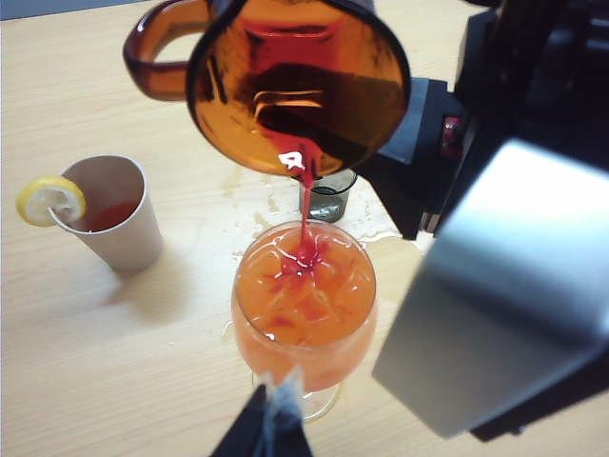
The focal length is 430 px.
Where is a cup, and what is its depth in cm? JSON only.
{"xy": [121, 228], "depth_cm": 32.9}
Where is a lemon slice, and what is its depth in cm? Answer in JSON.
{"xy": [58, 194], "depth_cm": 33.1}
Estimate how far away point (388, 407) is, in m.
0.359
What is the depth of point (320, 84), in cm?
12.8
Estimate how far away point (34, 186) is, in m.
0.322
